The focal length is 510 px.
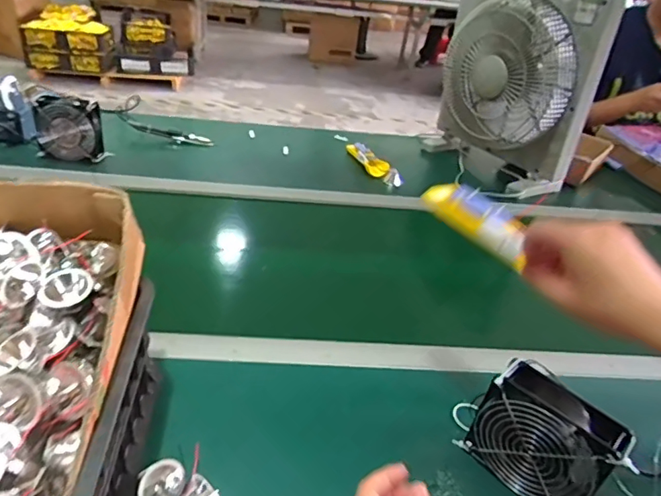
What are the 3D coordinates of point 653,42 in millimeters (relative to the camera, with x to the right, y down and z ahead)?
(852, -545, 1412)

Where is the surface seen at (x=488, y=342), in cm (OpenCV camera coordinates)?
(36.5, 21.9, 121.3)

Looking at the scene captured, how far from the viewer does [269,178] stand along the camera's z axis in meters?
1.29

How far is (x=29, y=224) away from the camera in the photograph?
19.94 inches

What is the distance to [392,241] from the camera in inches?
43.86

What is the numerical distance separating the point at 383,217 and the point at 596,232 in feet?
2.23

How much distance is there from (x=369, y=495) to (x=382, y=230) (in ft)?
2.50

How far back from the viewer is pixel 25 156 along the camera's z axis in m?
1.04

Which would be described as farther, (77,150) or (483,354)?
(77,150)

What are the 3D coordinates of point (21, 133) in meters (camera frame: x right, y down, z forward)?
(-0.640, -0.238, 1.034)

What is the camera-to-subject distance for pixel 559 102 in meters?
1.08

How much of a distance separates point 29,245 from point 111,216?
78 millimetres

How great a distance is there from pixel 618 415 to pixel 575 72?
2.156ft

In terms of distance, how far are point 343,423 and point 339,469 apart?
1.97 inches

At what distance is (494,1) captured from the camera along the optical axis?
1.03 m

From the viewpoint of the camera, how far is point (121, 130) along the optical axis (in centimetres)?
120.4

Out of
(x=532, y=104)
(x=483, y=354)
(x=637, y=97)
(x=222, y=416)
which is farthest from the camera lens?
(x=637, y=97)

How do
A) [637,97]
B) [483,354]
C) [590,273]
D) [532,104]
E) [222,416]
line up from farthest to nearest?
[637,97]
[532,104]
[483,354]
[222,416]
[590,273]

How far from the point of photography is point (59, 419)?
0.39 meters

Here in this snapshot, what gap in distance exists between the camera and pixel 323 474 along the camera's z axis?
58.0cm

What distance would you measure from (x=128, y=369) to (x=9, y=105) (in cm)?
84.0

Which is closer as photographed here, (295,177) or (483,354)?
(483,354)
